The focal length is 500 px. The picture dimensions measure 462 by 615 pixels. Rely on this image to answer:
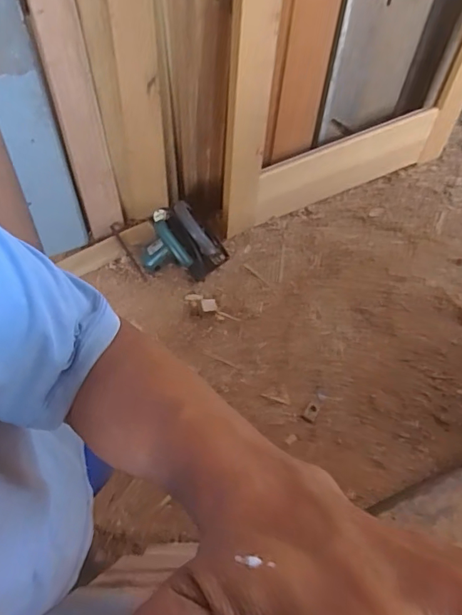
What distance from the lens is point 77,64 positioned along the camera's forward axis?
120.8cm

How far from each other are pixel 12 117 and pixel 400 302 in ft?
4.047

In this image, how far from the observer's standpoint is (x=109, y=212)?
1.507 metres

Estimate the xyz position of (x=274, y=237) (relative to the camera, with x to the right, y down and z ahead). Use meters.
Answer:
(0.122, -0.221, 1.642)

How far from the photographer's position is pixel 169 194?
1.584 metres

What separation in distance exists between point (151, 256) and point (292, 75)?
60.1 cm

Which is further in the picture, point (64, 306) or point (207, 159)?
point (207, 159)

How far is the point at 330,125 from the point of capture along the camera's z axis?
5.291ft

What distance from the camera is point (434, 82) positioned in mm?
1753

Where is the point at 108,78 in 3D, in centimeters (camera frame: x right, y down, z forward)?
(-32.0, -58.4, 126.4)

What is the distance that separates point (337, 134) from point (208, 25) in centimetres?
56.2

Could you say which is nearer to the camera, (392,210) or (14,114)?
(14,114)

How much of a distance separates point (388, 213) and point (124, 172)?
2.821 ft

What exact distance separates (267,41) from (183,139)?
42.8cm

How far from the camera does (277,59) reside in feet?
4.213

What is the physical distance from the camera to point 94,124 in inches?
52.37

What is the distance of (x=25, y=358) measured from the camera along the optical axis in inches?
11.21

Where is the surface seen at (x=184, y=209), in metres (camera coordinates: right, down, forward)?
(-0.142, -0.275, 1.410)

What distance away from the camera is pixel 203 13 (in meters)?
1.243

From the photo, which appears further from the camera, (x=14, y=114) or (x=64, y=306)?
(x=14, y=114)

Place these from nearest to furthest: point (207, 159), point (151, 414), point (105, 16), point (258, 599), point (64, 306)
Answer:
point (258, 599) → point (151, 414) → point (64, 306) → point (105, 16) → point (207, 159)

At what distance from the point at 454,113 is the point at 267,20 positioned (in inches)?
35.28

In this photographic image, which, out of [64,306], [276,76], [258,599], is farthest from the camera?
[276,76]
